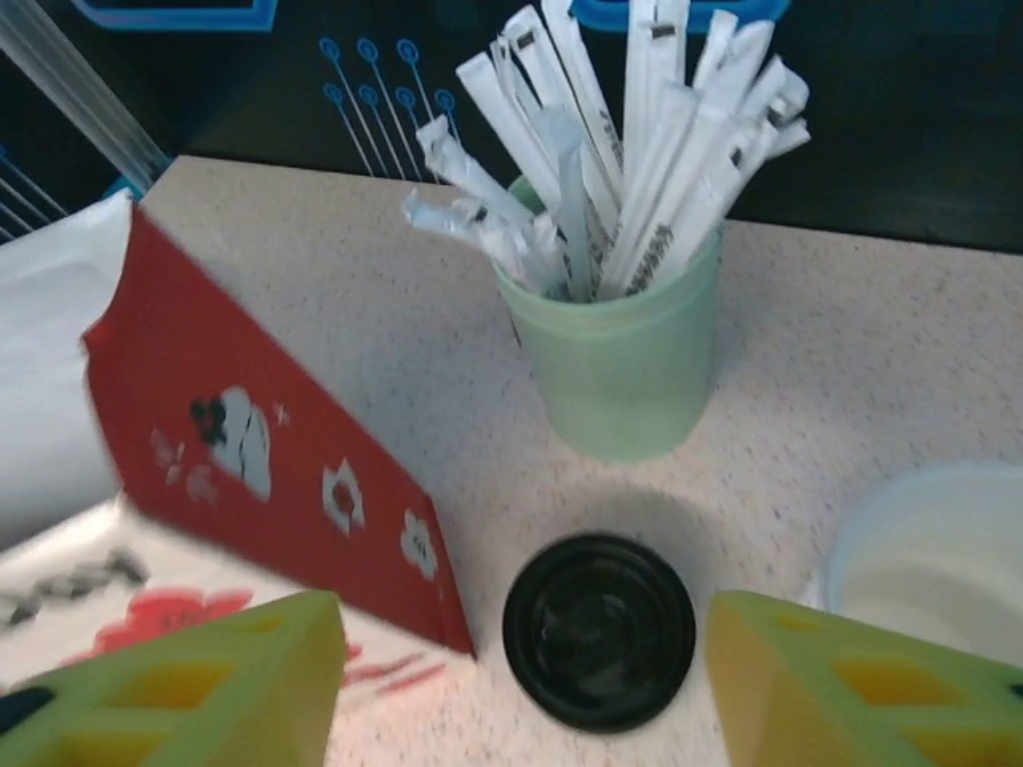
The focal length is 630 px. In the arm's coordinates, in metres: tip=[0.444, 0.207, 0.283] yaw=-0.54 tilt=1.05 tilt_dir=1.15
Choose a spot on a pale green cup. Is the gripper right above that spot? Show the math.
Pale green cup: pixel (625, 360)
Spot straight below the gripper: (625, 736)
Error right in the image ≈ 0.019 m
Error up in the image ≈ 0.151 m
Image right, in the arm's axes = (cos(yaw), sin(yaw)) = (cos(-0.54), sin(-0.54)) = (0.858, -0.514)
Image up, in the arm's axes = (-sin(yaw), cos(yaw)) = (0.514, 0.858)
Move = error right × image right + error up × image up = 0.019 × (0.858, -0.514) + 0.151 × (0.514, 0.858) = (0.094, 0.120) m
Goal = tip + move = (0.444, 0.207) + (0.094, 0.120) = (0.538, 0.327) m
Length of the move = √(0.094² + 0.120²) = 0.152 m
Lined up (within 0.02 m)? 0.152 ≥ 0.02, so no
